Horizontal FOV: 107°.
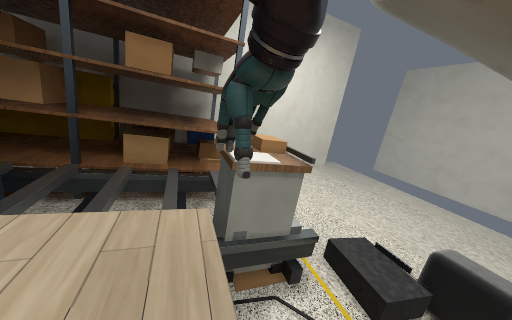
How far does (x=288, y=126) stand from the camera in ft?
14.819

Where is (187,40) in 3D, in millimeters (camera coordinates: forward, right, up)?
(2269, -815, 1421)

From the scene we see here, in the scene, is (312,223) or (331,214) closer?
(312,223)

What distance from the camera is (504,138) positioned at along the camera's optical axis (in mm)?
3726

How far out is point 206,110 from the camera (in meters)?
3.767

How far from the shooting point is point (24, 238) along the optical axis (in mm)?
544

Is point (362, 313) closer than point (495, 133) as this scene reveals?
Yes

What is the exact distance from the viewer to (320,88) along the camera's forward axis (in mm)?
4516

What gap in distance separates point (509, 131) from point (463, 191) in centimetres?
138.7

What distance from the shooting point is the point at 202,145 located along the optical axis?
2.650m

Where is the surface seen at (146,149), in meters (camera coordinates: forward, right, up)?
(2.197, -1.261, 0.121)

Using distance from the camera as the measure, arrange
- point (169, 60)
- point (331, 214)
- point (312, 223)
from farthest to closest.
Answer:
point (331, 214) → point (312, 223) → point (169, 60)

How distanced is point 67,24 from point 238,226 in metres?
2.167

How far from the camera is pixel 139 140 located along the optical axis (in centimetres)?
214.5

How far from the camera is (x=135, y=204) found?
2072mm

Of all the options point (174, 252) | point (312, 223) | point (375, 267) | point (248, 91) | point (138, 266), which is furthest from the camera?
point (312, 223)

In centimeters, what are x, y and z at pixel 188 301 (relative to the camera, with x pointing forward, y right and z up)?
(45.3, -16.0, -33.6)

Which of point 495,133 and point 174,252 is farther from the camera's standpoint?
point 495,133

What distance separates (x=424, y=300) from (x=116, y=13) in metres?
3.440

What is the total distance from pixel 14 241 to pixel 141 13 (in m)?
1.985

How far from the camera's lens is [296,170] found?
1253 millimetres

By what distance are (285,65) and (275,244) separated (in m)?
1.368

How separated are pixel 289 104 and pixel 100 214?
4.162 meters
